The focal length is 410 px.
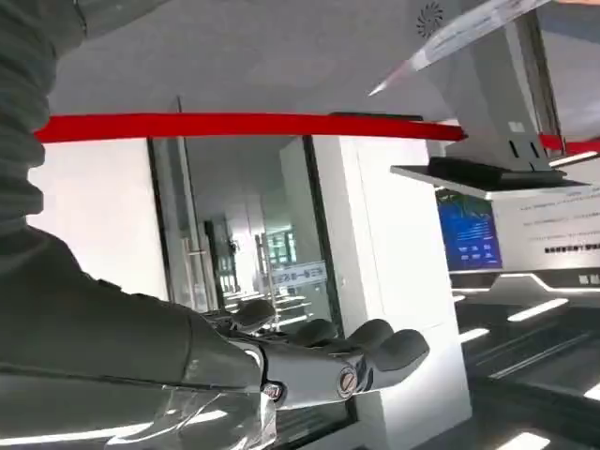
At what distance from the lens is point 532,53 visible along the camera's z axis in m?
1.467

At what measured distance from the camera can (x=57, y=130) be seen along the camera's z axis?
0.743 metres

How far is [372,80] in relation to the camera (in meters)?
2.750

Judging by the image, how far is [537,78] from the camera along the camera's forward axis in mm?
1459

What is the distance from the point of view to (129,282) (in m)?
2.272

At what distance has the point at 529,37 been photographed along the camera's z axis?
1477mm
